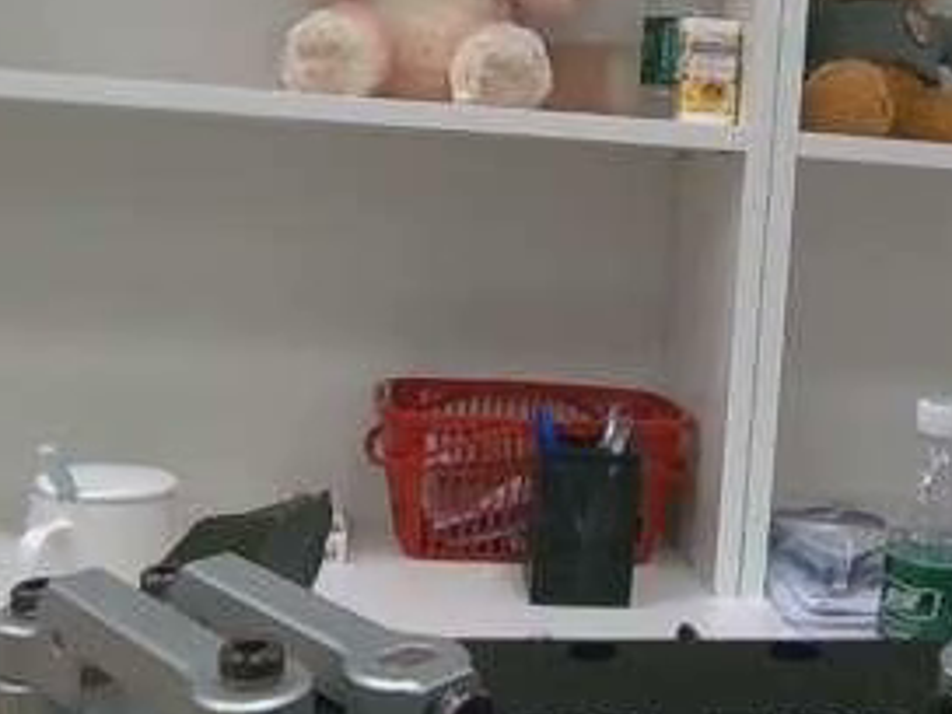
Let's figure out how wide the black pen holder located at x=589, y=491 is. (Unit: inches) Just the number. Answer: 2.9
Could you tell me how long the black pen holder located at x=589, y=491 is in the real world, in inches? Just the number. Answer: 4.3
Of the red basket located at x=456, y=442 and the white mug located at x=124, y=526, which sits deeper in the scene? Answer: red basket
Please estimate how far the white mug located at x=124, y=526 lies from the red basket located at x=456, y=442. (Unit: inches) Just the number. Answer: 11.1
